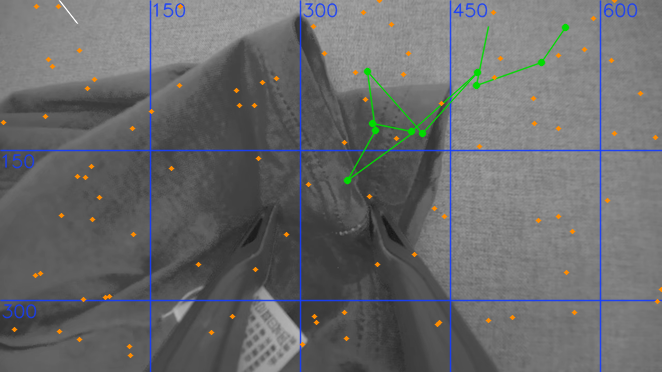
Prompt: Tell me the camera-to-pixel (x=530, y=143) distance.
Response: Approx. 10.2 cm

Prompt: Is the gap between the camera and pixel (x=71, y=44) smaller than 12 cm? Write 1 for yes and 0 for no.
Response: 0

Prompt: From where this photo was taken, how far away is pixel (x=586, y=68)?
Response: Approx. 10.3 cm

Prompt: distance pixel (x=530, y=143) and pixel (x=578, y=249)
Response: Approx. 4.5 cm

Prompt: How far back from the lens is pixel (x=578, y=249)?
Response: Approx. 9.4 cm

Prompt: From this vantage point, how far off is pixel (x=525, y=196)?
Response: Approx. 9.9 cm

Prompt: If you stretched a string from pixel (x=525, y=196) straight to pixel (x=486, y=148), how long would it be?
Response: Approx. 2.4 cm

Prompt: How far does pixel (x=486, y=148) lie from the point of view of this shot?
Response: Approx. 10.4 cm

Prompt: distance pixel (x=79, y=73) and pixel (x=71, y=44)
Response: Approx. 3.3 cm

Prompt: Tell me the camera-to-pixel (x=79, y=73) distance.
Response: Approx. 15.5 cm

